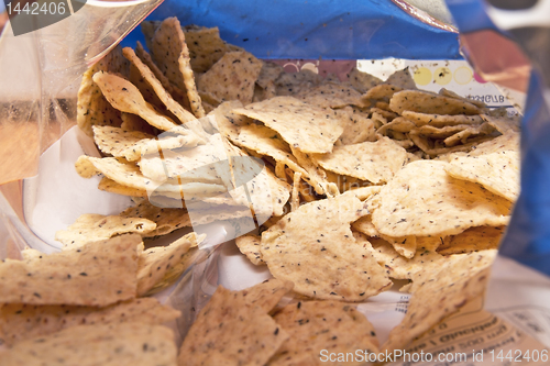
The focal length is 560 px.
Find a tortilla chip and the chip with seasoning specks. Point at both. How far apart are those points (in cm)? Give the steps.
Tortilla chip: at (142, 181), depth ≈ 21.4 cm
Chip with seasoning specks: at (435, 203), depth ≈ 21.7 cm
Difference across the image ≈ 11.3 cm
Depth difference = 21.7 - 21.4 = 0.3 cm
Straight-line distance = √(difference across the image² + depth difference²) = √(11.3² + 0.3²) = 11.3 cm
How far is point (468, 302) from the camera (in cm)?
15.3
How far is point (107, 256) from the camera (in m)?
0.182
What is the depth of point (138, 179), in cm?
21.5
